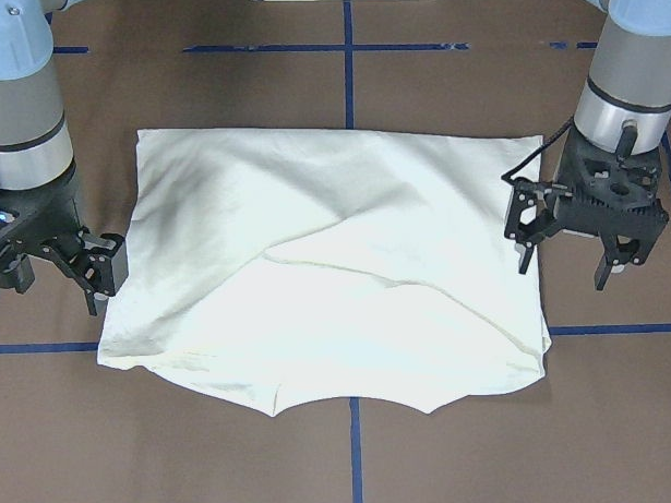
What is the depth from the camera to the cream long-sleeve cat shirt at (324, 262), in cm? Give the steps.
Edge pixels: (324, 128), (324, 397)
True span ≈ 32.3 cm
Span in the image = 397 − 128 = 269 px
Focal length ≈ 750 px
Distance = focal length × true span / span in the image = 750 × 32.3 / 269 = 90.1 cm
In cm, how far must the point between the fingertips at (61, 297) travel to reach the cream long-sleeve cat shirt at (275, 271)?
21.6
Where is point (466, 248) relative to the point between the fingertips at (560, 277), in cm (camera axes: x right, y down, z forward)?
-8.7, -2.9, 9.6
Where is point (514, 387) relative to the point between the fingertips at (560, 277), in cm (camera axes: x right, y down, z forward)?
-4.0, 12.1, 4.8
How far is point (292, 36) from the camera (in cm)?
100.8
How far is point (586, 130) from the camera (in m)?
0.633
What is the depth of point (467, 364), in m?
0.809
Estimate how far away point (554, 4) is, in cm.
105.1
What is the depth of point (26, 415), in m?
0.783
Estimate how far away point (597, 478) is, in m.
0.783
